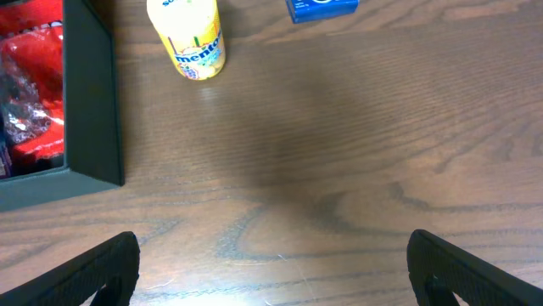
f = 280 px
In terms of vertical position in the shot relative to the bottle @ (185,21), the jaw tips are further down.
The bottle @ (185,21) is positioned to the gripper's left.
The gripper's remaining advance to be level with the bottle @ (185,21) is 16.9 centimetres.
